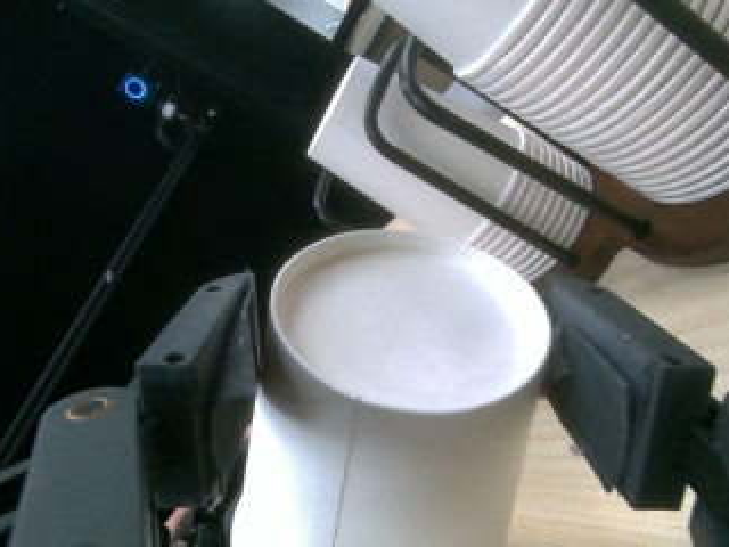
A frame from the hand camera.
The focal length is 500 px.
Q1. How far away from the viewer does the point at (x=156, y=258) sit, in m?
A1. ~1.570 metres

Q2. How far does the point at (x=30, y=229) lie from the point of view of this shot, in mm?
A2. ~1491 millimetres

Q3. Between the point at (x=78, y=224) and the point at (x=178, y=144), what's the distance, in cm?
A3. ~40.7 centimetres

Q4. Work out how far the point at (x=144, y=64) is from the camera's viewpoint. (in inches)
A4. ~64.7 inches

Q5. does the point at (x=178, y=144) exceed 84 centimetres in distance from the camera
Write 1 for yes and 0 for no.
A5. 1

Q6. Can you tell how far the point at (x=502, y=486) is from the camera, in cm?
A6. ~8.7 centimetres

